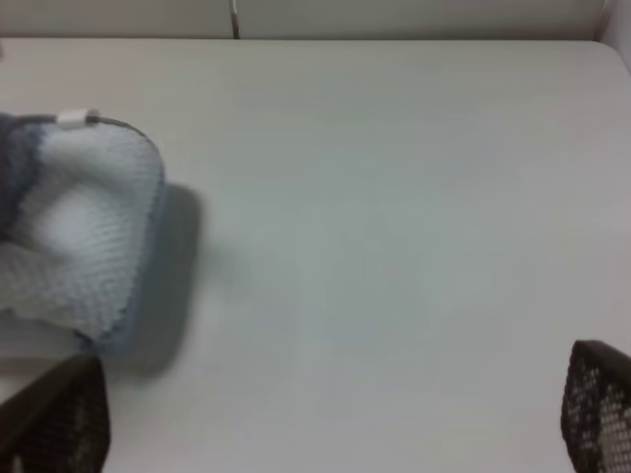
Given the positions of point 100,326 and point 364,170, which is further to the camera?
point 364,170

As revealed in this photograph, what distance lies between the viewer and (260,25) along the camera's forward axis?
2.190 ft

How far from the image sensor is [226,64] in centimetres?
62.9

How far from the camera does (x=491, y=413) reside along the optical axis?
38.7 centimetres

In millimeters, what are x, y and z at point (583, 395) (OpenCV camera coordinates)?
(47, 28, 107)

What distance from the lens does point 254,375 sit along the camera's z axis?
0.401 meters

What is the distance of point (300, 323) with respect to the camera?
0.427 m

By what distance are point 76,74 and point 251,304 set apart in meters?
0.341

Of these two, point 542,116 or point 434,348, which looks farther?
point 542,116

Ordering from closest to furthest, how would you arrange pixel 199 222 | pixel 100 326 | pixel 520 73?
pixel 100 326 → pixel 199 222 → pixel 520 73

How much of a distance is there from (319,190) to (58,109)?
268 mm

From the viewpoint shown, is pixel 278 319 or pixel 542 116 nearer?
pixel 278 319

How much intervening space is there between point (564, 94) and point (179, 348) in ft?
1.462

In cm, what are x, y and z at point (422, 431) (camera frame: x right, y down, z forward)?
(6.5, 12.1, 37.9)

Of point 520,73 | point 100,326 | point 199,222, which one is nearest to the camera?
point 100,326

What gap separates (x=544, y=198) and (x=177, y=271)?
308 millimetres

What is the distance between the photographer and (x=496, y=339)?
421mm

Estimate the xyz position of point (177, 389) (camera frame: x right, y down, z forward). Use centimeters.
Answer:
(-9.1, 9.9, 39.4)

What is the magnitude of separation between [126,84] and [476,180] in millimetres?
354

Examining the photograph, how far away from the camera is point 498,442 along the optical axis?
375 mm

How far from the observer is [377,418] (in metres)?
0.383

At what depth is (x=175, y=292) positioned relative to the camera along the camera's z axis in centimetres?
44.3

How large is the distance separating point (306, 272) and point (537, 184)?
22.0 cm
